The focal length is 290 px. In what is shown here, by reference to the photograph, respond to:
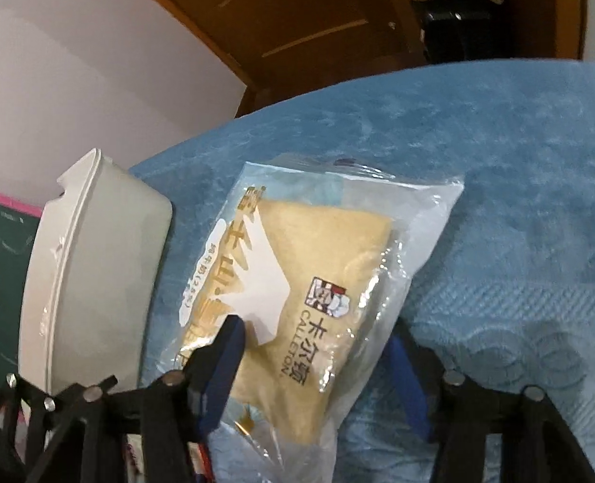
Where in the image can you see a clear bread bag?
(312, 279)

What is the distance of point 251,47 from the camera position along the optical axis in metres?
1.144

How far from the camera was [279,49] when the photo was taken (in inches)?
44.96

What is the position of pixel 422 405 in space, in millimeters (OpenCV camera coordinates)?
(33, 44, 64)

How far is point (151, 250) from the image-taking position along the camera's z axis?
206 mm

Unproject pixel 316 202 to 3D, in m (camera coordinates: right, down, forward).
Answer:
(0.008, -0.017, 0.125)

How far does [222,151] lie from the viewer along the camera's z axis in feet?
0.733

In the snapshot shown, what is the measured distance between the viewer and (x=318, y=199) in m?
0.126

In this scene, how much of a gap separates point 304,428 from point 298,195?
9.9 cm

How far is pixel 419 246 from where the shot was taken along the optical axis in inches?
4.03

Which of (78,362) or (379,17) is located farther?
(379,17)

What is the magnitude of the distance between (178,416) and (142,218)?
17.0 cm

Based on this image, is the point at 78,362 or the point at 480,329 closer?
the point at 480,329

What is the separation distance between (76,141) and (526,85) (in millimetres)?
1064

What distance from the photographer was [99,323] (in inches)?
6.55

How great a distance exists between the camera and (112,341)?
17.5 centimetres

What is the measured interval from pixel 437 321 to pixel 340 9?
1243 millimetres

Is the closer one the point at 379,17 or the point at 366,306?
the point at 366,306
